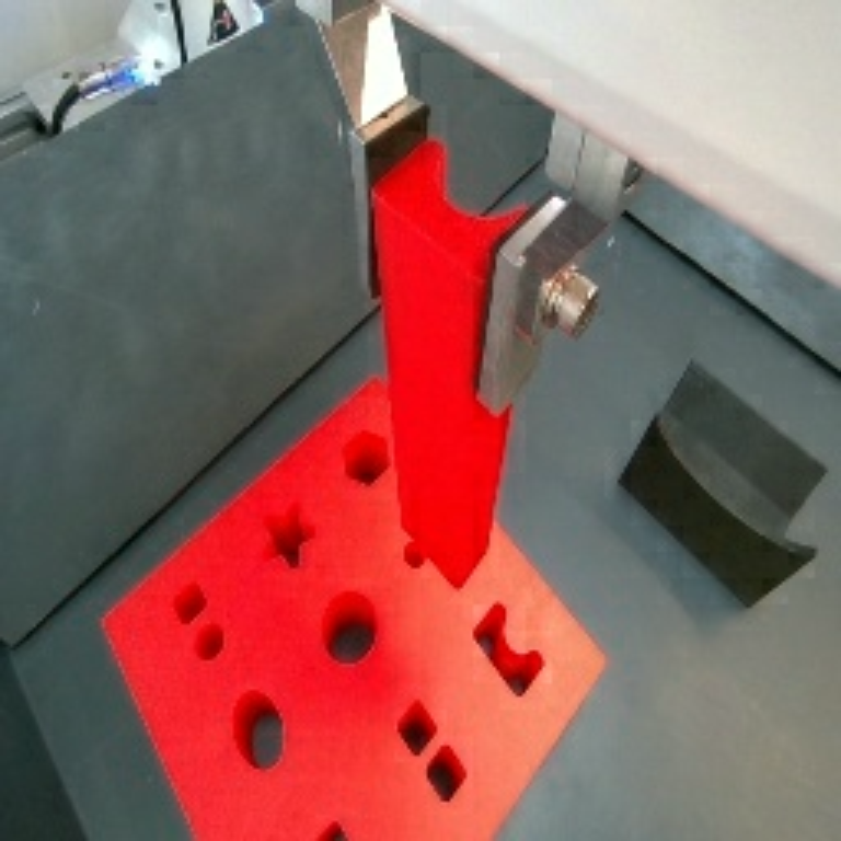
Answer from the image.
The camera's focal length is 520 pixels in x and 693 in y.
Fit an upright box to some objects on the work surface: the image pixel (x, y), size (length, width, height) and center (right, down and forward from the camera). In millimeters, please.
black curved block: [727, 484]; [117, 114, 63]; [244, 28, 410] mm

